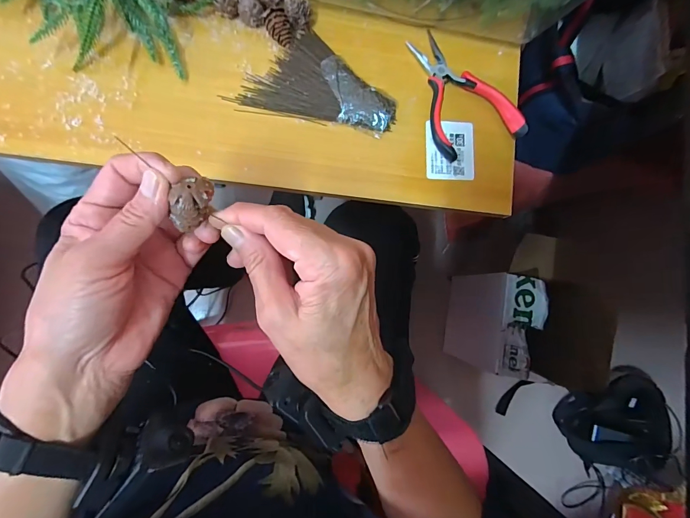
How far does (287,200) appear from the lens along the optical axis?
31.49 inches

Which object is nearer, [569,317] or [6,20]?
[6,20]

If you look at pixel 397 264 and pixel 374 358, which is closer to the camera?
pixel 374 358

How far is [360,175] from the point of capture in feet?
1.120

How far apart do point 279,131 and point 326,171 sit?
0.058 meters

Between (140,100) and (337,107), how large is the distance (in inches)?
7.03

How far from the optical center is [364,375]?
0.196 metres

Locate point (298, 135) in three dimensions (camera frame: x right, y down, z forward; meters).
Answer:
(-0.044, -0.117, 0.336)

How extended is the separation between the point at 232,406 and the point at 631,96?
696 millimetres

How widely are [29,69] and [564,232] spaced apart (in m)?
0.977

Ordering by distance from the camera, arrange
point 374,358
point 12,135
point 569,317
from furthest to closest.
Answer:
point 569,317 → point 12,135 → point 374,358

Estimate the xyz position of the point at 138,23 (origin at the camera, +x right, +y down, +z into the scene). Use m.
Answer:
(-0.183, -0.208, 0.313)

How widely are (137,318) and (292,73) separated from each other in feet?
0.845

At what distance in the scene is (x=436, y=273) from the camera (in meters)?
0.864

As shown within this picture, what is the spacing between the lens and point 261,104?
0.334m

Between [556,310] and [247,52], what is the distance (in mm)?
913

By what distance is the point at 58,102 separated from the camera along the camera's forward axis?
311mm

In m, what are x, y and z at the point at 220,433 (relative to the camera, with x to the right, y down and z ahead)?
(-0.113, 0.158, 0.320)

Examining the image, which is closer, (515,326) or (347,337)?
(347,337)

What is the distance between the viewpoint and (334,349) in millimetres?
181

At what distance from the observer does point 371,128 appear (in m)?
0.335

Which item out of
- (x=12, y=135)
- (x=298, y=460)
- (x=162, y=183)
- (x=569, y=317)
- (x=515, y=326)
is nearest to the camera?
(x=162, y=183)

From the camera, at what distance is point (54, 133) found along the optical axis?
0.309 metres
